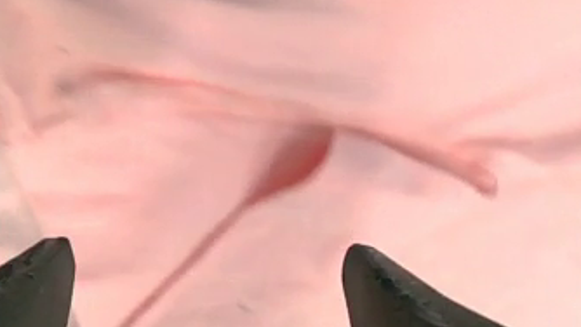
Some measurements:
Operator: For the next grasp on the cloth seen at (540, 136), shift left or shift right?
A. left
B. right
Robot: B. right
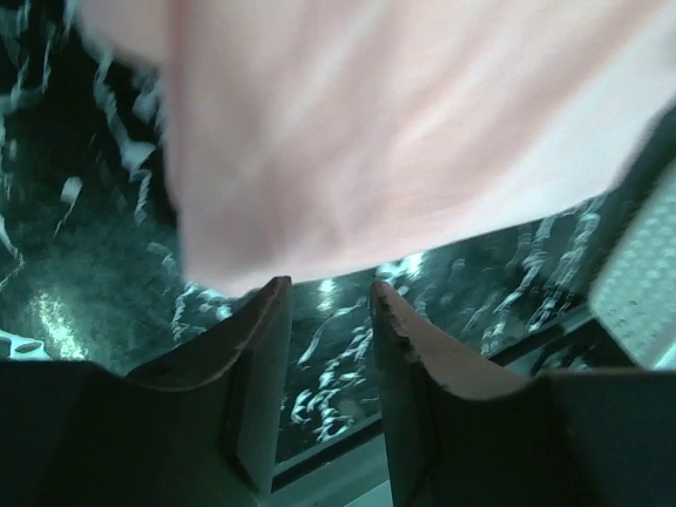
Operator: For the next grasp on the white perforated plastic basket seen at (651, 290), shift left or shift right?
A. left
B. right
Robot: B. right
